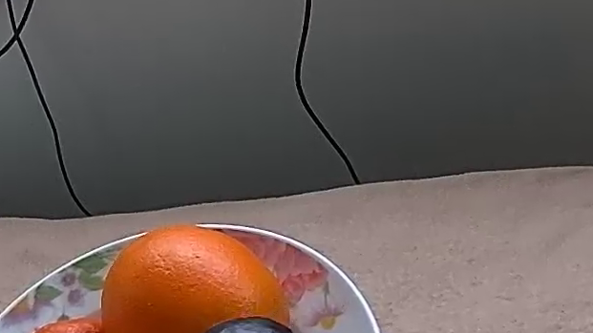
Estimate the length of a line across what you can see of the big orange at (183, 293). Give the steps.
Real size ≈ 6.3 cm
Edge pixels: (104, 332), (257, 258)
Apparent size = √((257 - 104)² + (332 - 258)²) = 170 px
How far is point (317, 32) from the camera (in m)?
0.400
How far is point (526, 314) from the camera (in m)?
0.220
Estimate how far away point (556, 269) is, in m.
0.233
